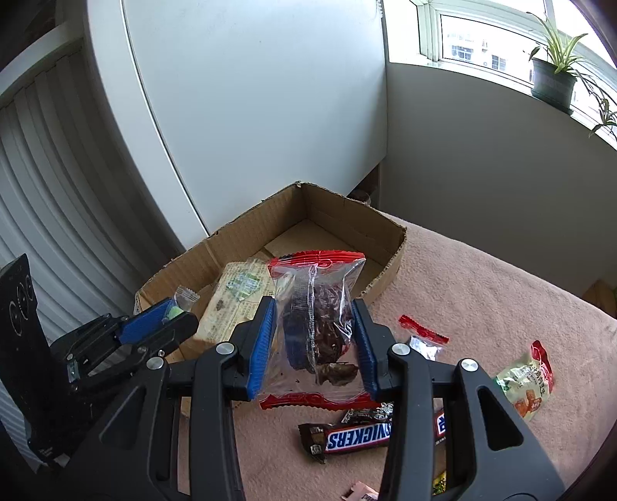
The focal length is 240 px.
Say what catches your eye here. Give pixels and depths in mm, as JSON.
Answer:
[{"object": "green candy", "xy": [174, 311], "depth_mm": 155}, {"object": "pink tablecloth", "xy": [501, 293], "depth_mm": 213}, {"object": "small red-edged bag", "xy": [424, 339], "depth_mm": 183}]

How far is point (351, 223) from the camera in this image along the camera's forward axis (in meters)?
0.281

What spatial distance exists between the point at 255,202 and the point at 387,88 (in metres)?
0.542

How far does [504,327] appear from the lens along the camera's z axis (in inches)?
7.27

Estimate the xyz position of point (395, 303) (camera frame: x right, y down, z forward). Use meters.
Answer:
(0.092, 0.064, 0.237)

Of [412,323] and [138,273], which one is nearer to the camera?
[412,323]

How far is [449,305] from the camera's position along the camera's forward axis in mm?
221

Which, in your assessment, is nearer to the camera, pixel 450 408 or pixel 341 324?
pixel 450 408

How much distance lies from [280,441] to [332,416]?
0.053 meters

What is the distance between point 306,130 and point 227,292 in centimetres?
30.4

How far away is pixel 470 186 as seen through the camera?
59.1 cm

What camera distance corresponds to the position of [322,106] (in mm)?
392

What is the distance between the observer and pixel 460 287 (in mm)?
232

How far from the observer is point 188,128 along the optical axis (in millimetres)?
221

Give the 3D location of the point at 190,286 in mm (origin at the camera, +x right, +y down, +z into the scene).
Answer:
(-145, 52, 261)

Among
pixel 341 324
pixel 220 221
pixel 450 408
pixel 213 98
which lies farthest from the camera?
pixel 220 221

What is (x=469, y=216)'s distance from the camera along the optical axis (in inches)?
25.64

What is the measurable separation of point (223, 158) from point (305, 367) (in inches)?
10.66
